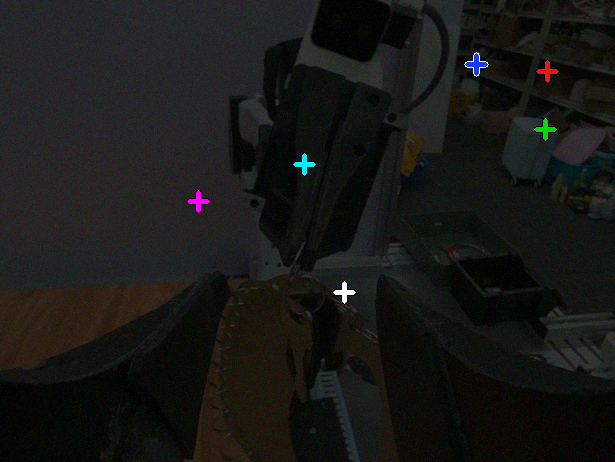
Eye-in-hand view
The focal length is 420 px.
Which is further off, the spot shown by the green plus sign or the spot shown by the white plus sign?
spot shown by the green plus sign

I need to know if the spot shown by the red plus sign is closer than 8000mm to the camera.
yes

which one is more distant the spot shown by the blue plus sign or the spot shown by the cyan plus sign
spot shown by the blue plus sign

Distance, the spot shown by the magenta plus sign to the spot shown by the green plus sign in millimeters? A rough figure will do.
3382

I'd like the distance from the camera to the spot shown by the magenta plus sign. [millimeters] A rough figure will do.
837

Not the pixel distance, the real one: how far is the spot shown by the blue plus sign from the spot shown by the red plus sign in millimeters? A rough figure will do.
1643

